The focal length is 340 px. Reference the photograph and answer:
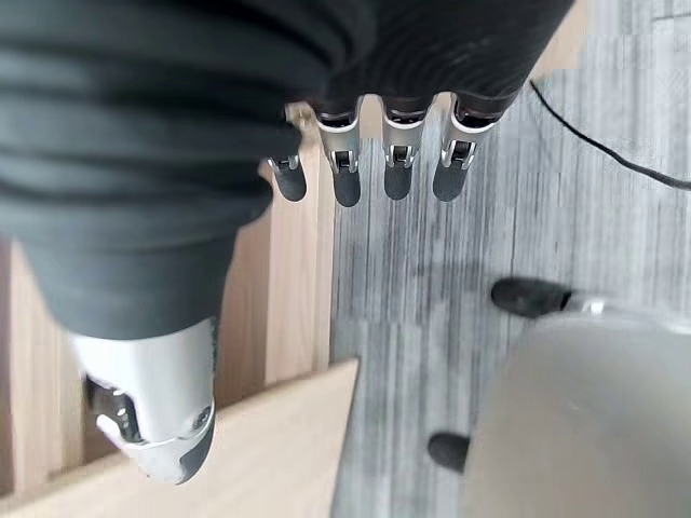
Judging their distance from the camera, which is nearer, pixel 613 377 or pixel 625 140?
pixel 613 377

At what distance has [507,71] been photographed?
2.93 inches

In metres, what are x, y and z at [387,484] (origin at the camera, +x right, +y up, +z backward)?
(0.110, -0.398, -0.650)

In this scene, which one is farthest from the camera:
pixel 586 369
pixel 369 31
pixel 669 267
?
pixel 669 267

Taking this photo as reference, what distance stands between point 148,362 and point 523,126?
0.677 metres

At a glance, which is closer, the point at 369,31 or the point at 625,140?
the point at 369,31

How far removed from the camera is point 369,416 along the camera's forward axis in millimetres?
669

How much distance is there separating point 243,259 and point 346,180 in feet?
1.930

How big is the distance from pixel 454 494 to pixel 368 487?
0.522 ft

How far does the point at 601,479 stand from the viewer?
123 millimetres

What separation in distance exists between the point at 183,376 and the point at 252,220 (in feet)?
0.114

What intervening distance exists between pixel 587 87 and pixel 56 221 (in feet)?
2.377

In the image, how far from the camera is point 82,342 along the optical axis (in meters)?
0.061

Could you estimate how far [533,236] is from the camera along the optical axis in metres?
0.562

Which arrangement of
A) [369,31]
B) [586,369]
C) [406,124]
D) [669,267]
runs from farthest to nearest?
[669,267]
[586,369]
[406,124]
[369,31]

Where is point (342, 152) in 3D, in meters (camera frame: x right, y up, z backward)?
(0.006, 0.054, -0.149)

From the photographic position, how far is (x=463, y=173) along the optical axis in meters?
0.159

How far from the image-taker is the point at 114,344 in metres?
0.060

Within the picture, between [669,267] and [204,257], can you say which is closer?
[204,257]

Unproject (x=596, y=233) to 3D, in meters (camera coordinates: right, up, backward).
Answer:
(0.414, 0.065, -0.526)

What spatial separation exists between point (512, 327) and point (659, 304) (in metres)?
0.197

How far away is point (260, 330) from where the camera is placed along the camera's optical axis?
70.3 cm

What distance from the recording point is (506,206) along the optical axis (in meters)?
0.579
